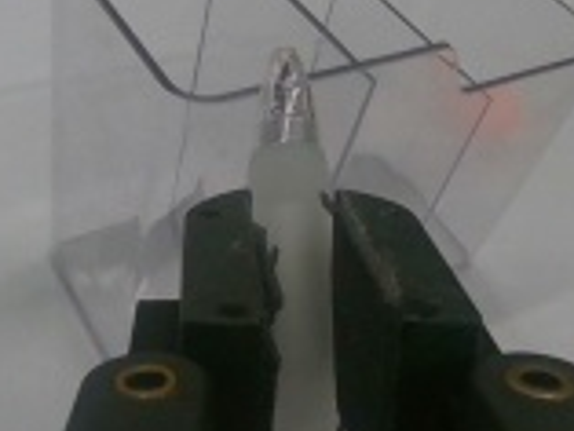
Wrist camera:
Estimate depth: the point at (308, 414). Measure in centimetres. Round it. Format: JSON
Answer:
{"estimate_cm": 9}
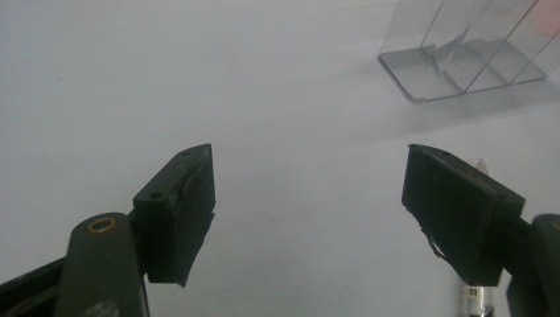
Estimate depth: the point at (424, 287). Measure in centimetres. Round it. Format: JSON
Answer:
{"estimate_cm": 13}
